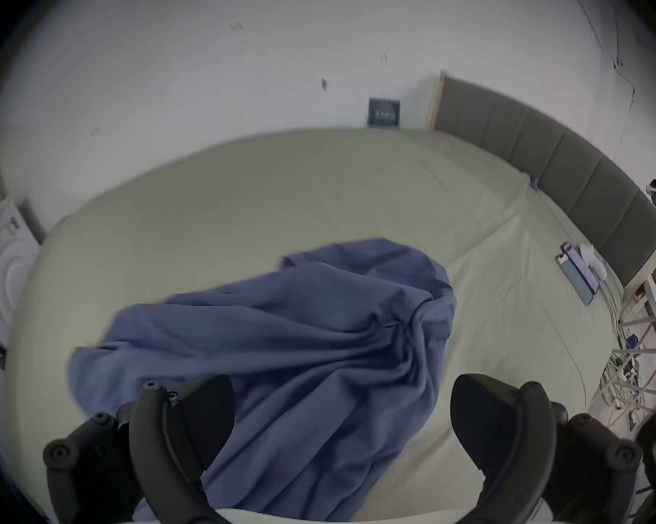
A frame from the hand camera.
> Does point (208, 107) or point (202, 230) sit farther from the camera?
Point (208, 107) lies farther out.
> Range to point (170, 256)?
Roughly 308 mm from the viewpoint.
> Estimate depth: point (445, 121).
Close to 825 mm.
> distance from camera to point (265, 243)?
325 mm, roughly.
